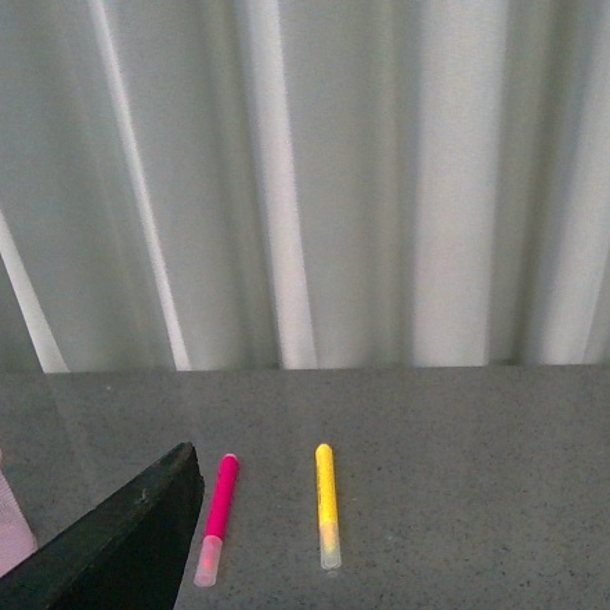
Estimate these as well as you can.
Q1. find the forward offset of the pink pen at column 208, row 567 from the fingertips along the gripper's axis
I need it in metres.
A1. 0.194

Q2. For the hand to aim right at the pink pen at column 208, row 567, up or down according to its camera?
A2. down

